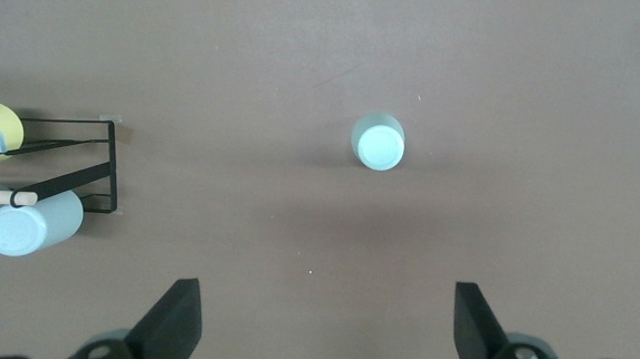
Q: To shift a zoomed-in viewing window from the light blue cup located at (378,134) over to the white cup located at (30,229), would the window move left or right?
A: left
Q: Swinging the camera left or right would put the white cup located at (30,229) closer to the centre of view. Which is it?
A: left
